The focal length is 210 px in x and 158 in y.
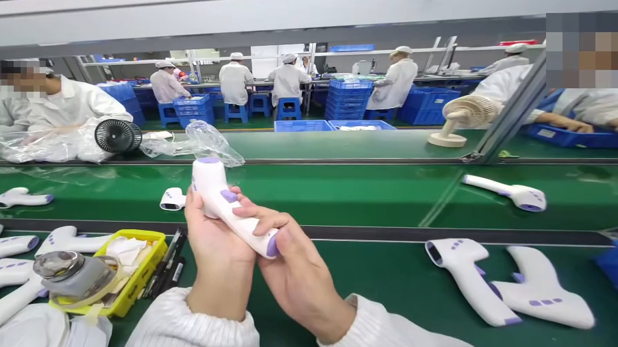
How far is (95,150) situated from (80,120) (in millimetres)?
693

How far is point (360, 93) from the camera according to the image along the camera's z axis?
10.657ft

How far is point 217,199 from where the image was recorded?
228mm

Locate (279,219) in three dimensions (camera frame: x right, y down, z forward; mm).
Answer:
(-30, 57, 211)

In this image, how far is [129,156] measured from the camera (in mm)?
752

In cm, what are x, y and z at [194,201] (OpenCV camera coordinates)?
(-12.9, 4.3, 22.6)

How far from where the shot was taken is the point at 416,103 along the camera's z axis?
3880 mm

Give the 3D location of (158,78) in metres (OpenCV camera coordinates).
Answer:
(-2.162, -1.831, 2.530)

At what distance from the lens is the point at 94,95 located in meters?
0.87

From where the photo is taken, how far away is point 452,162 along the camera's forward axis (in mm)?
881

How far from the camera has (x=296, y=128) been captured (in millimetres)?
1848

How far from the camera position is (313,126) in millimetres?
1835

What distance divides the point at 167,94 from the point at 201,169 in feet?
11.84

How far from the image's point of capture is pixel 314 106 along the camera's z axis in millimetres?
4575
